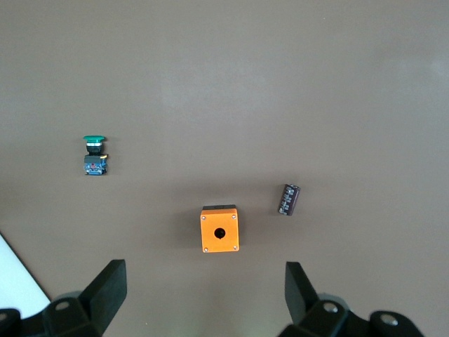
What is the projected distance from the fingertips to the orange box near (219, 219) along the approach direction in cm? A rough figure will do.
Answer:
36 centimeters
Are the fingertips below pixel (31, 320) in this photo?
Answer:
no
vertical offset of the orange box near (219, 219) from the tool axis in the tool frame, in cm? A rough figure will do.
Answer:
down by 8 centimeters
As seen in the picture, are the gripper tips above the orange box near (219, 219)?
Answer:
no
